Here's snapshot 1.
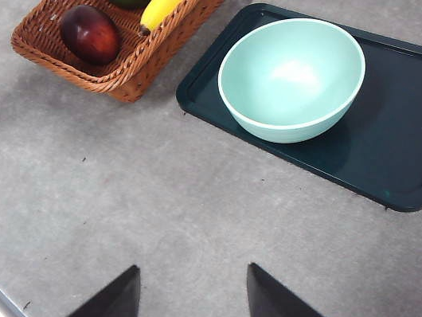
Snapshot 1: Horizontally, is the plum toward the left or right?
left
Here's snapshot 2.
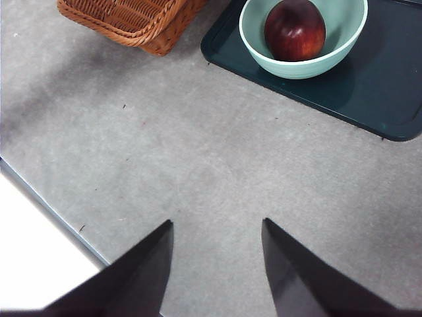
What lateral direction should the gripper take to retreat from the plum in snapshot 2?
left
